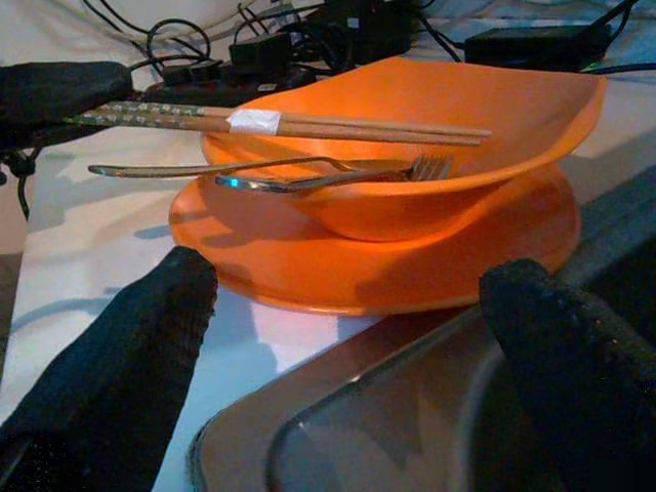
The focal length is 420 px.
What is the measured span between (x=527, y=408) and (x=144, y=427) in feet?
0.24

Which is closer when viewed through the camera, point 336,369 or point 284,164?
point 336,369

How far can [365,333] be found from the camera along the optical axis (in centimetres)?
16.5

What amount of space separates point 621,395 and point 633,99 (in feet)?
1.20

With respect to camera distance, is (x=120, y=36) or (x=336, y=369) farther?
(x=120, y=36)

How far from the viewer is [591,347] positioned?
0.07m

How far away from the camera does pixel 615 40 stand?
386 mm

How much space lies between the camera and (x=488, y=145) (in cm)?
22.0

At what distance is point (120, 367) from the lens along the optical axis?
0.06 m

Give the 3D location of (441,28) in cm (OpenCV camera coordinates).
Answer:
(15.4, -28.9, 55.2)

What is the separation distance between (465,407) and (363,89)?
8.40 inches

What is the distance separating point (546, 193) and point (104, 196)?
341 millimetres

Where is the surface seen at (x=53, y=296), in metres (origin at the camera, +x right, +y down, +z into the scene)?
(-0.162, 0.034, 0.237)

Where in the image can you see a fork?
[339,179]

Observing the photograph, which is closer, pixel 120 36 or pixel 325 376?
pixel 325 376

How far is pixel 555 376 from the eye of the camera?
7.4cm

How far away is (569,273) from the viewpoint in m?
0.18

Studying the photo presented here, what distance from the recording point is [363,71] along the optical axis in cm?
28.1
